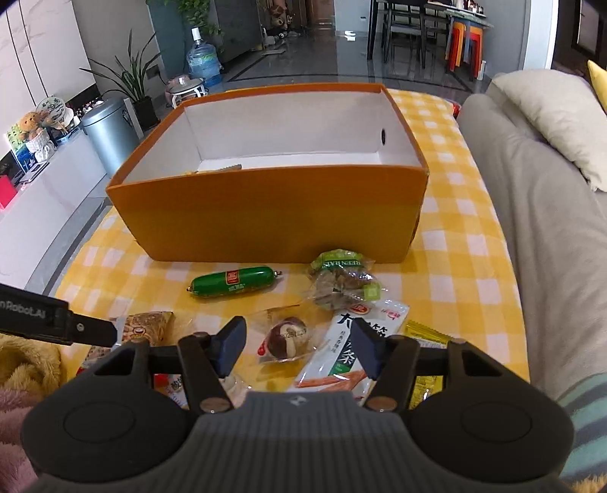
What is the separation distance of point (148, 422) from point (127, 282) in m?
0.307

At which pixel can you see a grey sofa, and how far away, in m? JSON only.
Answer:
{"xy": [531, 197], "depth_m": 0.408}

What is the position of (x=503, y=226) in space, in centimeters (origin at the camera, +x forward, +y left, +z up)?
(48.6, -43.0, 6.3)

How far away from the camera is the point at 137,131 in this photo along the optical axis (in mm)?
1516

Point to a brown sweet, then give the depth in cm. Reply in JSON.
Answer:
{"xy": [286, 337], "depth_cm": 21.3}

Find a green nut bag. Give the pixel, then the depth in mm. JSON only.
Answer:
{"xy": [341, 280], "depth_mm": 225}

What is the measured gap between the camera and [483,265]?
0.872ft

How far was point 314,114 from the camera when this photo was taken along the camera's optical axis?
369 mm

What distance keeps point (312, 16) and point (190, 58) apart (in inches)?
150.09

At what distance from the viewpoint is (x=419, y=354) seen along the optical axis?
0.278 ft

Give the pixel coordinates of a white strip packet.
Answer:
[352, 348]

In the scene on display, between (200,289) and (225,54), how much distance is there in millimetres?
2898

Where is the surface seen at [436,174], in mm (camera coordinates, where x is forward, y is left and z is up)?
(369, -199, 119)

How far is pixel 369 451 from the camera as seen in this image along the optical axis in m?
0.041

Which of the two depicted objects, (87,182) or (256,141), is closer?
(256,141)

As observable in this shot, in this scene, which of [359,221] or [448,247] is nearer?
[359,221]

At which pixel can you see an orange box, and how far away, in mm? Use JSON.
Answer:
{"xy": [265, 216], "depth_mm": 243}

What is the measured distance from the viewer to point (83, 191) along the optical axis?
3.879 ft

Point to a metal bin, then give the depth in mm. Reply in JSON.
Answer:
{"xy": [110, 128], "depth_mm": 1055}

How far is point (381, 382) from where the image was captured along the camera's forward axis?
0.218 ft

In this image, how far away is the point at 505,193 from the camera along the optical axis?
491 mm

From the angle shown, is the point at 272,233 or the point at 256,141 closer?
the point at 272,233

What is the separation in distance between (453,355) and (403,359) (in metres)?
0.017
